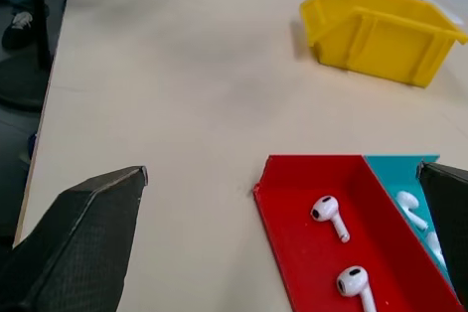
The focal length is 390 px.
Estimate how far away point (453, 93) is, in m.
0.535
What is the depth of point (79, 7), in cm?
44.4
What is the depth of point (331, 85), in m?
0.452
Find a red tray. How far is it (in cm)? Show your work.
Pixel: (343, 252)
Edge pixels: (287, 294), (423, 247)
Apparent size = √((423 - 287)² + (294 - 247)²) = 144 px
Actual size ≈ 8.3 cm
Distance from the camera = focal length · actual size / apparent size = 390 · 8.3 / 144 = 22.5 cm
